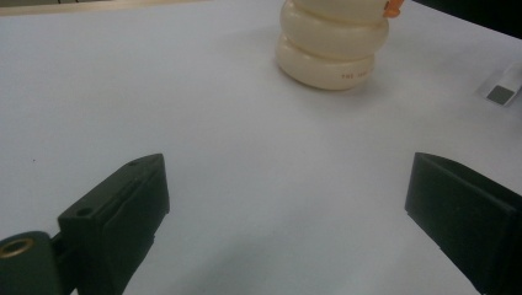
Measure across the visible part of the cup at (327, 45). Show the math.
Physical size ~ 9.6 cm
Opposite edges: (277, 45), (382, 45)
Size in the image = 382 - 277 = 105 px
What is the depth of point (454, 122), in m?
0.25
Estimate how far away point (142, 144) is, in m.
0.19
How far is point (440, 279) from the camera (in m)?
0.14
